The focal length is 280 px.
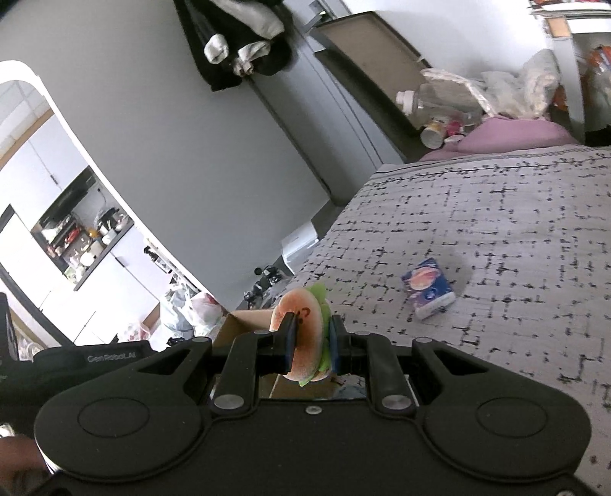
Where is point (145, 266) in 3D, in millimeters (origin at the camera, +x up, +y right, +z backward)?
(-126, -1416, -2110)

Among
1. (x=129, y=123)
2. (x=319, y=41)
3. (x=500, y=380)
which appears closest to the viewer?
(x=500, y=380)

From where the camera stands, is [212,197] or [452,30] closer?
[452,30]

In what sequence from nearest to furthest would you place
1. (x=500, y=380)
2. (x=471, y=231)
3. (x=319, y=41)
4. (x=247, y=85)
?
1. (x=500, y=380)
2. (x=471, y=231)
3. (x=319, y=41)
4. (x=247, y=85)

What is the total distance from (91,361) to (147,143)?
1268mm

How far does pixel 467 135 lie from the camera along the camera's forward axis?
52.4 centimetres

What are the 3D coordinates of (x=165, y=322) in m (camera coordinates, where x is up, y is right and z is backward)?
(-0.404, -0.844, -1.432)

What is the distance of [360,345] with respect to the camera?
0.10 meters

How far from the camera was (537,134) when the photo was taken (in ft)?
1.25

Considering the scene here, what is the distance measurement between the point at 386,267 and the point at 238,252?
109.9 centimetres

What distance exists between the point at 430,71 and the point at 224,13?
34.66 inches

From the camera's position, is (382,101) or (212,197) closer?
(382,101)

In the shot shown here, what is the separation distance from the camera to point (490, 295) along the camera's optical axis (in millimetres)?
271

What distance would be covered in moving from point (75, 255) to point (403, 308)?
9.114 feet

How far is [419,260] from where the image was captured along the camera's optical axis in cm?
38.2

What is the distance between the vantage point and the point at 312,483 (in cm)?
3.5

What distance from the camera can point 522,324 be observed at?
0.22 m

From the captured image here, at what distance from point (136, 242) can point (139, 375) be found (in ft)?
8.03

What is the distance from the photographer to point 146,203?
3.627ft

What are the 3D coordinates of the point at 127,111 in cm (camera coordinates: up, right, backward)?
(63.5, -84.6, -97.7)

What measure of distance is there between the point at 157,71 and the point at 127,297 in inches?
71.98

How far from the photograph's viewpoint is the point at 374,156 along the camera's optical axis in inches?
50.25

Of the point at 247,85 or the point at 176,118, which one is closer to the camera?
the point at 176,118
